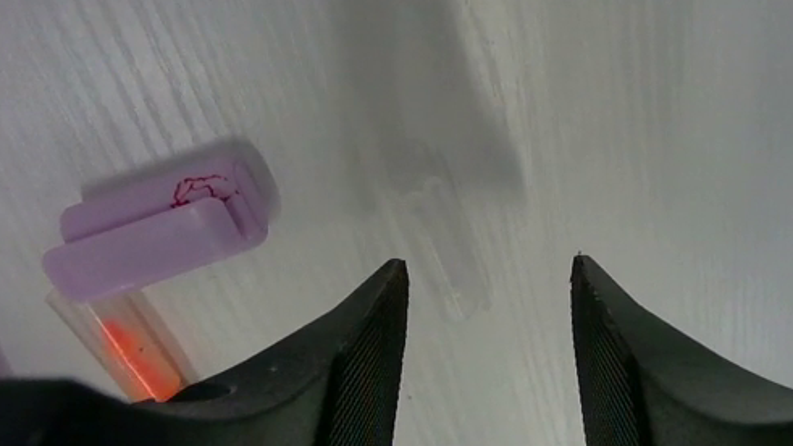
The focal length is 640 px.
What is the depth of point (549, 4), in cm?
15.1
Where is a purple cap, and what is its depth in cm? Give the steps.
Position in the image: (183, 220)
Edges: (136, 183), (169, 276)
Apparent size = sqrt((169 - 136)**2 + (276 - 183)**2) = 99 px
True size ~ 2.2 cm
Depth = focal length * true size / apparent size = 640 * 2.2 / 99 = 14.2 cm
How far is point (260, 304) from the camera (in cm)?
16.7
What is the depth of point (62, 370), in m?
0.162
